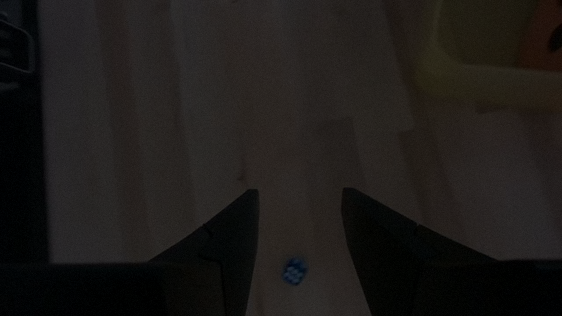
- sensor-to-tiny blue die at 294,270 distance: 7.9 inches.
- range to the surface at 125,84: 10.2 inches.
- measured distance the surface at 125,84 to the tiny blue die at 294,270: 8.5 inches.
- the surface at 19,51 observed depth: 10.3 inches.
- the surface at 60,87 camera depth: 10.7 inches.
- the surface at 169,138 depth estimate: 9.6 inches.
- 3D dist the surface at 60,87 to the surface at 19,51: 1.7 inches.
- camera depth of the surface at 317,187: 8.5 inches.
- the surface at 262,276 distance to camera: 8.5 inches.
